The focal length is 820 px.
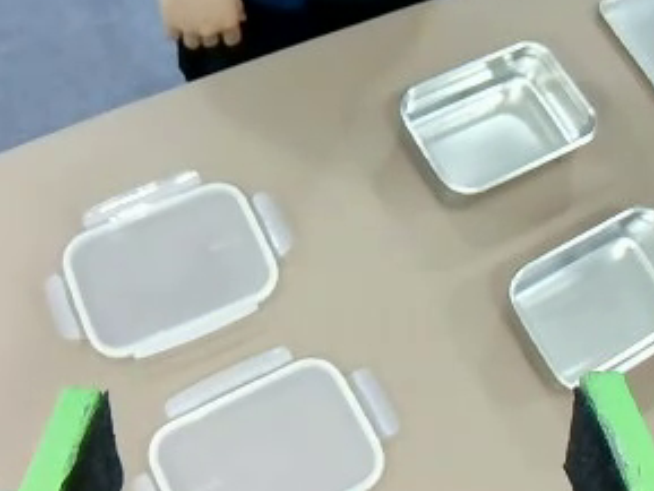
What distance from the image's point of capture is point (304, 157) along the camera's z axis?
81.7cm

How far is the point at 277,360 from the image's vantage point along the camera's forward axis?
737 mm

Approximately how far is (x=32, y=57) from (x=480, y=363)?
4.972 feet

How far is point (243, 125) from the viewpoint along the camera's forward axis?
2.708 ft

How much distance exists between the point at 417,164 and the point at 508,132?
0.109m

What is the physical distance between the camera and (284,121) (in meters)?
0.830

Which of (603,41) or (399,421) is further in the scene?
(603,41)

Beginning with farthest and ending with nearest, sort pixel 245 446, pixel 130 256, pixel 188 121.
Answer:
pixel 188 121, pixel 130 256, pixel 245 446

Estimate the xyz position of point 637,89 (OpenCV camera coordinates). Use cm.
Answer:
(35.3, -17.4, 87.8)

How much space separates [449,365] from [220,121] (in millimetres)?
333

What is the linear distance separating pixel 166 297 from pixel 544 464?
37.8 centimetres

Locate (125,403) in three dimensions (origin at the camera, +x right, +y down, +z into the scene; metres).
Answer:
(-0.180, 0.143, 0.714)

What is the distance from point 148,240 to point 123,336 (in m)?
0.095

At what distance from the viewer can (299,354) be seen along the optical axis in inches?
29.26

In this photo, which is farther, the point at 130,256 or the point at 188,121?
the point at 188,121

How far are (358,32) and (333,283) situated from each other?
0.292m

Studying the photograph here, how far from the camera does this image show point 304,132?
827 mm

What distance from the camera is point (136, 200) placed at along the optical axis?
779mm

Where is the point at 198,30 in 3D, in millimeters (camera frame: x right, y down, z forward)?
(-131, -215, 802)

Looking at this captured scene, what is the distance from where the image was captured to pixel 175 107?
32.58 inches

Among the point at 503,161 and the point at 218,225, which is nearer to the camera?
the point at 218,225

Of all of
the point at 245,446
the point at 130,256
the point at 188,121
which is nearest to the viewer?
the point at 245,446

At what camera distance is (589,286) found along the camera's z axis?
30.83 inches
